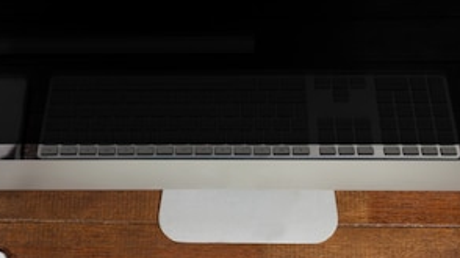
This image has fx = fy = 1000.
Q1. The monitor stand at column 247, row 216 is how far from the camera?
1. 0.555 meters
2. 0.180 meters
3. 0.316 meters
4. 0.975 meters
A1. 4

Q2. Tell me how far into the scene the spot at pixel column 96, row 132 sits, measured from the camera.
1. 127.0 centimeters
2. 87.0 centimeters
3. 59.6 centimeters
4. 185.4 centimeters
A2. 2

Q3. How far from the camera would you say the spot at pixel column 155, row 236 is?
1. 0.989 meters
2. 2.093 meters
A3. 1

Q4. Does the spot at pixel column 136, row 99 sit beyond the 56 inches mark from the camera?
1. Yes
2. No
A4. 2

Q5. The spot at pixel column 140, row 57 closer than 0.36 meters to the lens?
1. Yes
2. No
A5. 2

